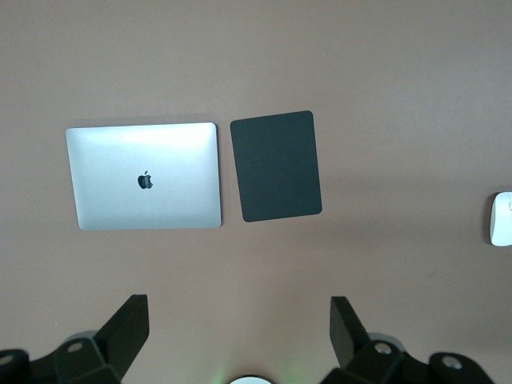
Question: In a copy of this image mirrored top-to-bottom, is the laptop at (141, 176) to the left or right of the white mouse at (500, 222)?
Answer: left

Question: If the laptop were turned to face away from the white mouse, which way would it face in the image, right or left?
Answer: left

